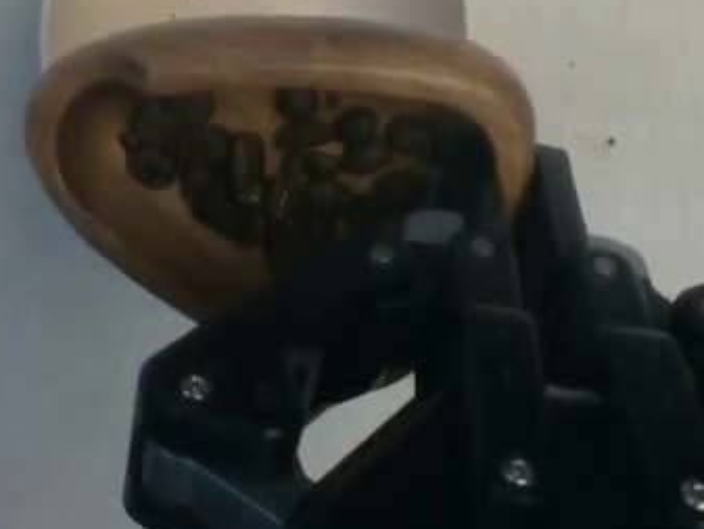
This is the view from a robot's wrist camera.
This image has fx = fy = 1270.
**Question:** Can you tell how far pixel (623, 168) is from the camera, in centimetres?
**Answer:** I'd say 44.9 cm.

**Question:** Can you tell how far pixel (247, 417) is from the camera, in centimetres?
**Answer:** I'd say 15.3 cm.

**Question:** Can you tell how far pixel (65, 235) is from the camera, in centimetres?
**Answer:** I'd say 42.2 cm.

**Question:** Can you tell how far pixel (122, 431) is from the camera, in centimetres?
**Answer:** I'd say 45.4 cm.

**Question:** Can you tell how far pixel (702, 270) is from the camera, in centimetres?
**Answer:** I'd say 47.1 cm.

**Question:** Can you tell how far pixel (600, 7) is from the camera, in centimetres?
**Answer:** I'd say 42.6 cm.

